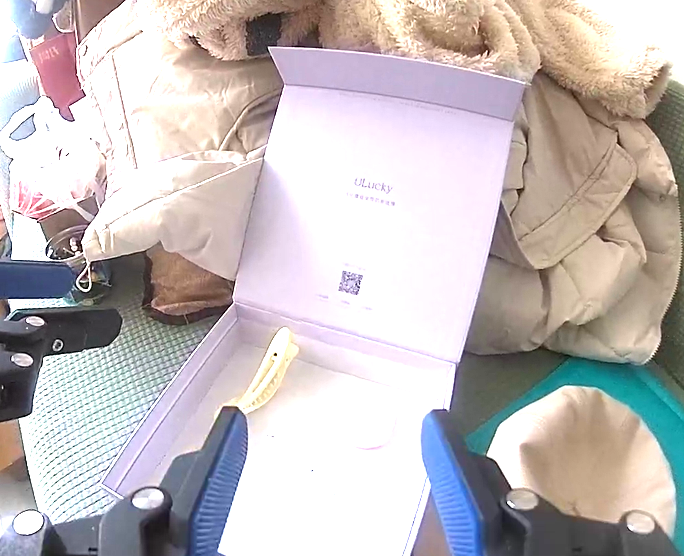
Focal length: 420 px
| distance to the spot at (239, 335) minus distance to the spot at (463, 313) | 0.073 m |
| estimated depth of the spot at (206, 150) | 0.412 m |
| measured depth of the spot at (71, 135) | 0.444 m |
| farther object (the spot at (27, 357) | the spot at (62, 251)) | the spot at (62, 251) |
